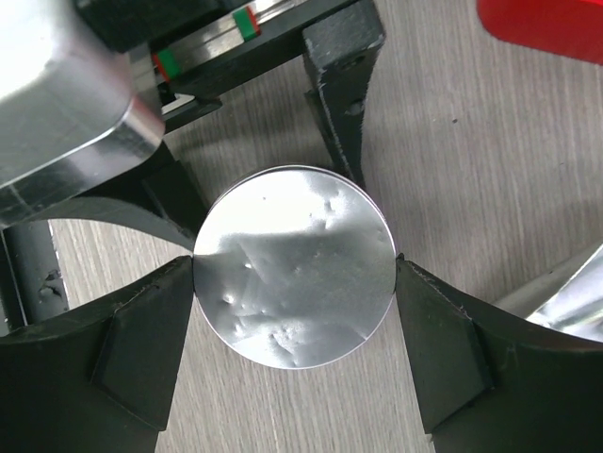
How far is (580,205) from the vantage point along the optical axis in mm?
211

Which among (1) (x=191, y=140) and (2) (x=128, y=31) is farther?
(1) (x=191, y=140)

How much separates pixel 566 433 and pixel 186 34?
11.8cm

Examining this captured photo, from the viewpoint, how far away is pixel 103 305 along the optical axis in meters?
0.094

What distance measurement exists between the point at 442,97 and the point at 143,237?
193 millimetres

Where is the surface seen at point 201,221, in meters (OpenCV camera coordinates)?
(-0.053, -0.003, 0.192)

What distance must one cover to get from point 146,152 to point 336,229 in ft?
0.297

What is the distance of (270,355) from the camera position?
0.148 metres

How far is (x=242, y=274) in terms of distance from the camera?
145mm

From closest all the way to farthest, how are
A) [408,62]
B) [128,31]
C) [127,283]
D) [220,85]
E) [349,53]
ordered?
[128,31] → [349,53] → [220,85] → [408,62] → [127,283]

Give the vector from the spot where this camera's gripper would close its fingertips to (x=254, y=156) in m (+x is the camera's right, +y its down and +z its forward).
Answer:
(-0.025, -0.059, 0.066)

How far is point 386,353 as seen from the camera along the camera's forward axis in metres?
0.226

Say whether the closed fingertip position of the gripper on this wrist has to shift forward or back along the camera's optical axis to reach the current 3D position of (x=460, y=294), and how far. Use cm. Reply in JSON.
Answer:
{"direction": "back", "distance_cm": 4.5}

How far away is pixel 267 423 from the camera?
0.235 meters

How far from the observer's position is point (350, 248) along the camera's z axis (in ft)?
0.473

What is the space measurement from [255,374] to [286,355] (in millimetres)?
96

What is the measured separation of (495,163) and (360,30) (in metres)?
0.149

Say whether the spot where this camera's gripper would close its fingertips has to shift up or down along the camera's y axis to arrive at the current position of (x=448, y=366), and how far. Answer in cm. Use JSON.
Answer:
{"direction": "down", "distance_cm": 1.9}

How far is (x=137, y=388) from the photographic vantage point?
0.312 ft

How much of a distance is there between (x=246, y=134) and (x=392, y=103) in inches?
3.35

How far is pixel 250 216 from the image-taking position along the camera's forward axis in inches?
5.64

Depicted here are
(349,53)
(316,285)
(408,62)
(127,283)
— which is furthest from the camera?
(127,283)

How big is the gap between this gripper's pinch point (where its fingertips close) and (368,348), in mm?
105

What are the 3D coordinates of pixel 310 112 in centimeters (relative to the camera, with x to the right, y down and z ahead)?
(0.4, -6.5, 21.1)

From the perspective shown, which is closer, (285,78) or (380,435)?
(285,78)

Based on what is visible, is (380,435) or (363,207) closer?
(363,207)

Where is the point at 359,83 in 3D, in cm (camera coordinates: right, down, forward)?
(1.9, -4.7, 12.3)
